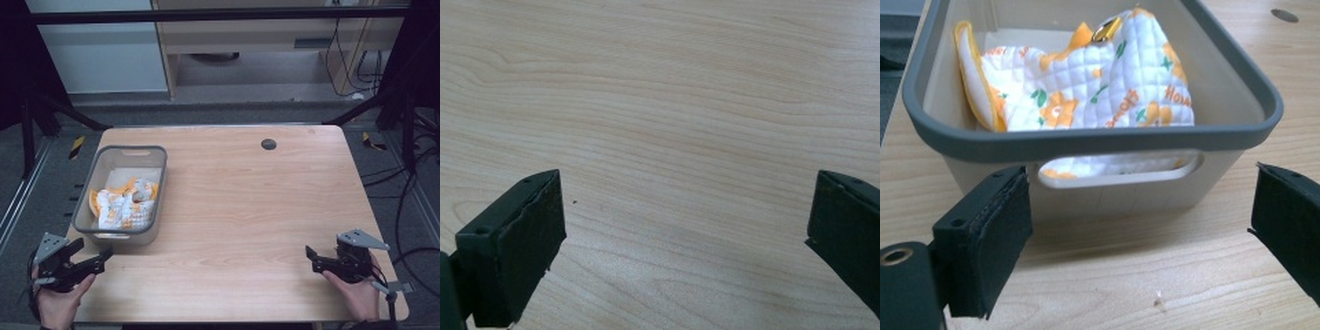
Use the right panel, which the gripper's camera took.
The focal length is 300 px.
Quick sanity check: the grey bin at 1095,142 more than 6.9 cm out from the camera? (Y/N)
Y.
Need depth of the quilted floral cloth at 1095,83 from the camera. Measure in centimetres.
19.9 cm.
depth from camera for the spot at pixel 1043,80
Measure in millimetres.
213 mm.
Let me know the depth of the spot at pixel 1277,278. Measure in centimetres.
19.3 cm.
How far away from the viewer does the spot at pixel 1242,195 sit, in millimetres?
234 mm.
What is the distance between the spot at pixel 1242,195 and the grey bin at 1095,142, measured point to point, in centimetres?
16.0 cm.
